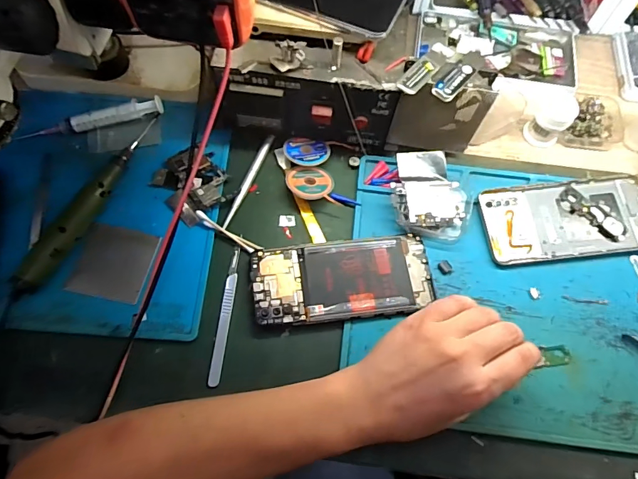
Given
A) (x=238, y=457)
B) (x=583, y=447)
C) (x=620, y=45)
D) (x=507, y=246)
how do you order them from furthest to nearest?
(x=620, y=45) → (x=507, y=246) → (x=583, y=447) → (x=238, y=457)

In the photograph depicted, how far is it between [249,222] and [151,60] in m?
0.212

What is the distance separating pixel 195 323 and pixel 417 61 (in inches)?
11.52

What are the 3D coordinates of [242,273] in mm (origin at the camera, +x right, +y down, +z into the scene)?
(-69, 31, 375)

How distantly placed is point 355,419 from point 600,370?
0.220 meters

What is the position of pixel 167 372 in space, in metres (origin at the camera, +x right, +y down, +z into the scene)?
(-0.126, 0.110, 0.337)

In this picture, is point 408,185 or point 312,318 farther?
point 408,185

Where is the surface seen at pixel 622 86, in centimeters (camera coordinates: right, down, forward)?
(33.8, -17.0, 49.0)

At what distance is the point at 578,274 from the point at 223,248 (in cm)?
32.8

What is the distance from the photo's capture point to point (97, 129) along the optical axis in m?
0.430

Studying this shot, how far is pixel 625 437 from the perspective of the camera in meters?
0.326

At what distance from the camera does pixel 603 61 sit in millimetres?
511

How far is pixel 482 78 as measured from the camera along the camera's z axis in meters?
0.375

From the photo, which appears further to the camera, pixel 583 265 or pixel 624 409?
pixel 583 265

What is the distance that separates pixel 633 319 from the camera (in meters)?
0.370

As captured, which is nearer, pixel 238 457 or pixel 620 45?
pixel 238 457

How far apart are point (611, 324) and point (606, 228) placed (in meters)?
0.091

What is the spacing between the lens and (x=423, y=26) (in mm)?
515

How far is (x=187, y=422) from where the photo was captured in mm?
275

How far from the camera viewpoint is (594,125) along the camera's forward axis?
0.453 metres

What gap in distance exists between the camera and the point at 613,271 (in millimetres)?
392

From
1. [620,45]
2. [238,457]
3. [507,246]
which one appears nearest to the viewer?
[238,457]

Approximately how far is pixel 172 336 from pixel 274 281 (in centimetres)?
9.7
